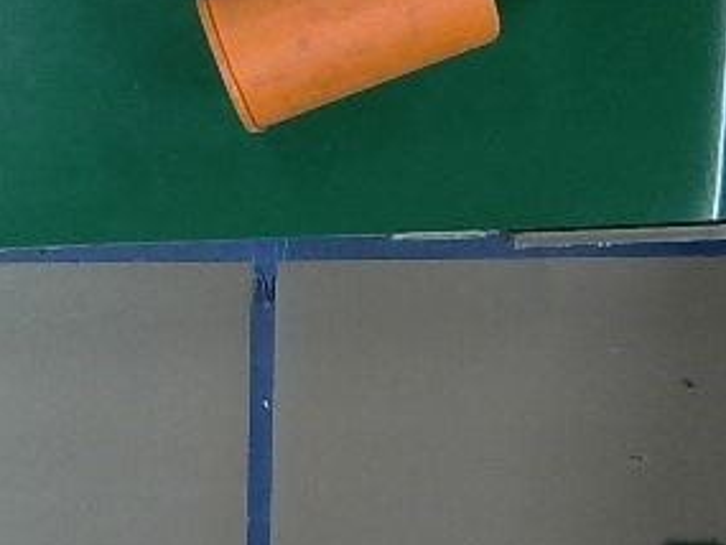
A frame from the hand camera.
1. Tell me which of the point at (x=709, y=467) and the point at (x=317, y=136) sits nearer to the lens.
the point at (x=317, y=136)
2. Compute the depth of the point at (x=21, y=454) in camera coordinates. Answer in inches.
19.3 inches
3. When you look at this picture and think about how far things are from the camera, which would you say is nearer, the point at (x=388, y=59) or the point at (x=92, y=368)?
the point at (x=388, y=59)
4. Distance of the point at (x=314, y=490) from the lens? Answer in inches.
20.2 inches
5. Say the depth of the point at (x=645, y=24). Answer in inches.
15.2 inches
